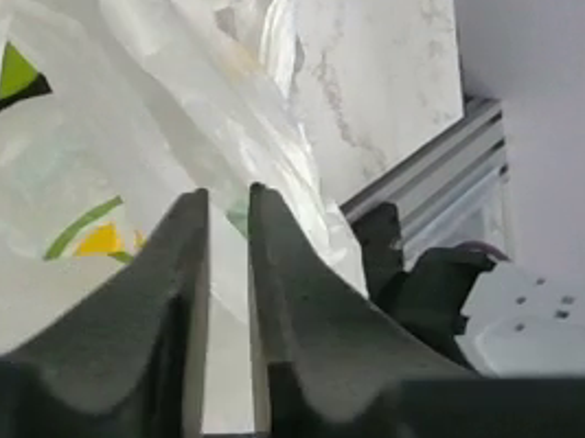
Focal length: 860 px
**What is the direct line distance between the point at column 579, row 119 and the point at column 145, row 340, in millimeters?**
810 mm

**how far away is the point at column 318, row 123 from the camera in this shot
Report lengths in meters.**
0.654 m

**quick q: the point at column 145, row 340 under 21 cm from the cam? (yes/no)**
Yes

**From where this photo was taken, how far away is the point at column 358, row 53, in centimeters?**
67.9 cm

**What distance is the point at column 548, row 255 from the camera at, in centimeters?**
93.3 cm

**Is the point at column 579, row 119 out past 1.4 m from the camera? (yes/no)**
No

